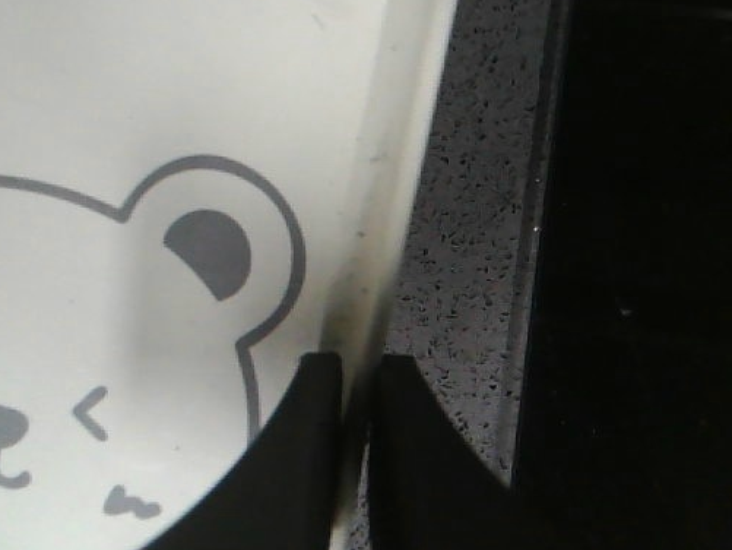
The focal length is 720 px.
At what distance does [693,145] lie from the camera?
0.211m

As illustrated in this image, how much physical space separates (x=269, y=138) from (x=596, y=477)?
0.501ft

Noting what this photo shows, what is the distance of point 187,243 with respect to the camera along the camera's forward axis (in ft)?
0.436

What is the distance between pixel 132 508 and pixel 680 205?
16.6 cm

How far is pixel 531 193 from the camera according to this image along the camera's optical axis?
0.731 ft

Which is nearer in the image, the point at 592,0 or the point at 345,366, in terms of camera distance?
the point at 345,366

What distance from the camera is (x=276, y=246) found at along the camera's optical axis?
13.1 cm

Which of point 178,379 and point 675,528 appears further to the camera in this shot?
point 675,528

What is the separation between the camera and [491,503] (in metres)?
0.077

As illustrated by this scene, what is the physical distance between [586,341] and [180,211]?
0.137 meters

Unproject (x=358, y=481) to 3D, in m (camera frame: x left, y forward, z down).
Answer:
(0.001, 0.114, 0.032)

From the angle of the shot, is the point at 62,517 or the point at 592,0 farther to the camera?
the point at 592,0

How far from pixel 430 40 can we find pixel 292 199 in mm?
38

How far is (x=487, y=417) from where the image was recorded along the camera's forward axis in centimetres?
23.1

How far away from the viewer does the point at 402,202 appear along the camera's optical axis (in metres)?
0.131

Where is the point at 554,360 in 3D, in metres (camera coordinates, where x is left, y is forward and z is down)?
(-0.057, 0.222, 0.026)

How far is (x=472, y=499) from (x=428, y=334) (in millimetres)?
156

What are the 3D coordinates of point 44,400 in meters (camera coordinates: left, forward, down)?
(0.061, 0.139, 0.024)

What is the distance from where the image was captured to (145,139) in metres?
0.131

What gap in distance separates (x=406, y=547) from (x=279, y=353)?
68mm

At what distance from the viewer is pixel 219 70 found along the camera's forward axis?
129 millimetres
